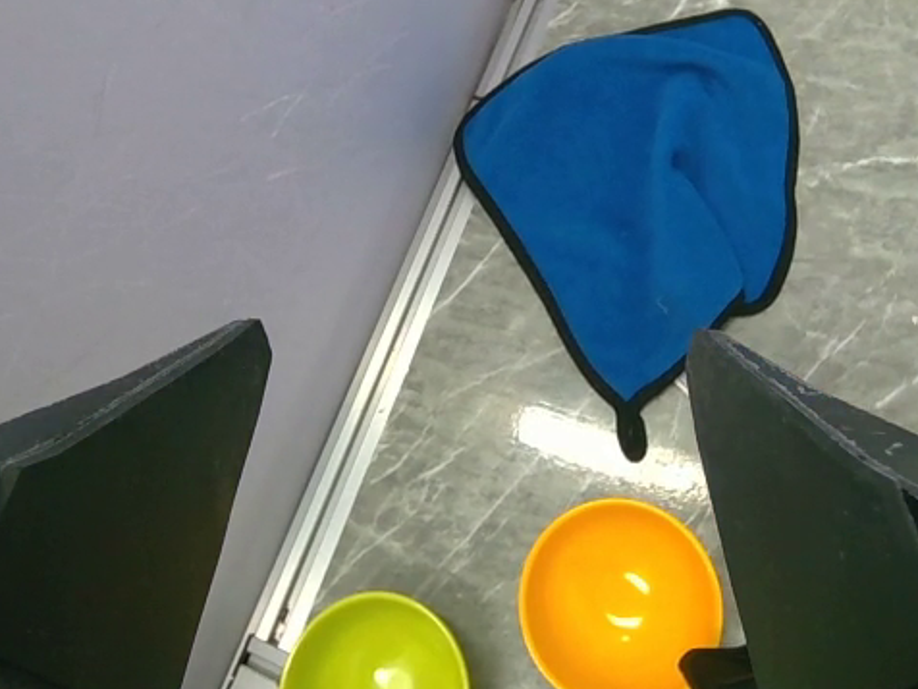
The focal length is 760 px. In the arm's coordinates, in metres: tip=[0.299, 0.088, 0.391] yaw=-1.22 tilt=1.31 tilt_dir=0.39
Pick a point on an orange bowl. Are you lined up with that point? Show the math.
Orange bowl: at (620, 593)
Where the gripper would land if it went straight down: (575, 509)
Gap right in the image ≈ 0.023 m
Gap up in the image ≈ -0.044 m
Image right, in the arm's axes = (cos(yaw), sin(yaw)) = (cos(-1.22), sin(-1.22)) = (0.344, -0.939)
Image up, in the arm's axes = (-sin(yaw), cos(yaw)) = (0.939, 0.344)
Move = gap right · image right + gap up · image up = 0.023 · (0.344, -0.939) + (-0.044) · (0.939, 0.344) = (-0.033, -0.037) m
Target = tip + move = (0.299, 0.088) + (-0.033, -0.037) = (0.266, 0.051) m
Distance to move = √((-0.033)² + (-0.037)²) = 0.050 m
Lined up (within 0.02 m)? 0.050 ≥ 0.02, so no
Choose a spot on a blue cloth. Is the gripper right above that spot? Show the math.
Blue cloth: at (629, 165)
Where the gripper would land if it went straight down: (575, 509)
Gap right in the image ≈ 0.043 m
Gap up in the image ≈ 0.252 m
Image right, in the arm's axes = (cos(yaw), sin(yaw)) = (cos(-1.22), sin(-1.22)) = (0.344, -0.939)
Image up, in the arm's axes = (-sin(yaw), cos(yaw)) = (0.939, 0.344)
Move = gap right · image right + gap up · image up = 0.043 · (0.344, -0.939) + 0.252 · (0.939, 0.344) = (0.251, 0.046) m
Target = tip + move = (0.299, 0.088) + (0.251, 0.046) = (0.550, 0.134) m
Distance to move = √(0.251² + 0.046²) = 0.255 m
Lined up (within 0.02 m)? 0.255 ≥ 0.02, so no
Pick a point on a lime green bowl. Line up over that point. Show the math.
Lime green bowl: at (377, 651)
Where the gripper would land if it went straight down: (575, 509)
Gap right in the image ≈ -0.125 m
Gap up in the image ≈ -0.079 m
Image right, in the arm's axes = (cos(yaw), sin(yaw)) = (cos(-1.22), sin(-1.22)) = (0.344, -0.939)
Image up, in the arm's axes = (-sin(yaw), cos(yaw)) = (0.939, 0.344)
Move = gap right · image right + gap up · image up = -0.125 · (0.344, -0.939) + (-0.079) · (0.939, 0.344) = (-0.117, 0.090) m
Target = tip + move = (0.299, 0.088) + (-0.117, 0.090) = (0.182, 0.178) m
Distance to move = √((-0.117)² + 0.090²) = 0.148 m
Lined up before the move (within 0.02 m)? 0.148 ≥ 0.02, so no
